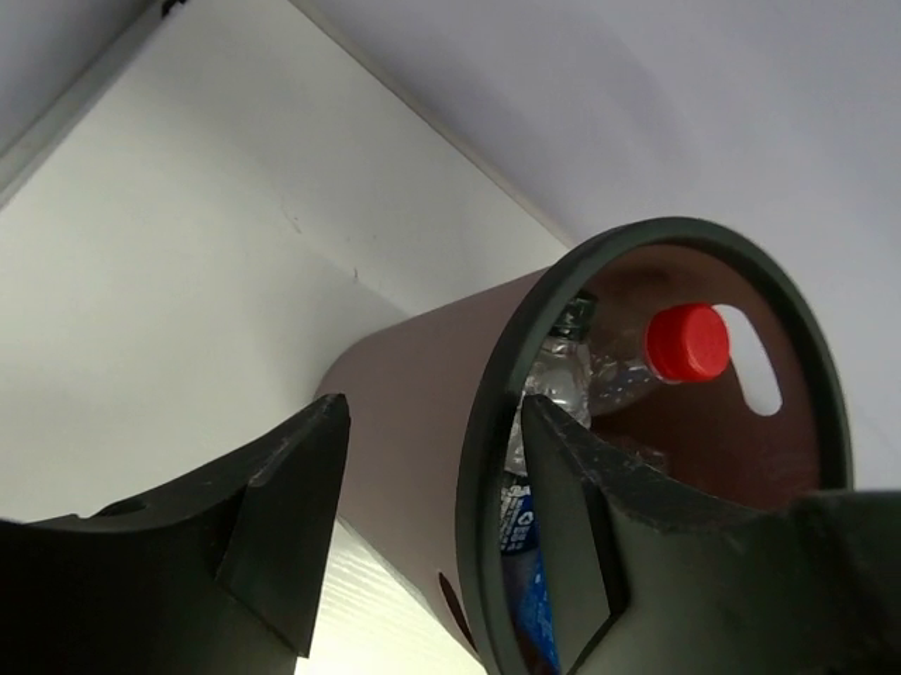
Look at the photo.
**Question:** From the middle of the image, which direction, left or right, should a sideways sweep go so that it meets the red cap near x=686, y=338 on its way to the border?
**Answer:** right

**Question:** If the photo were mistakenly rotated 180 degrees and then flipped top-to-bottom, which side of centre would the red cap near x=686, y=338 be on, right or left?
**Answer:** left

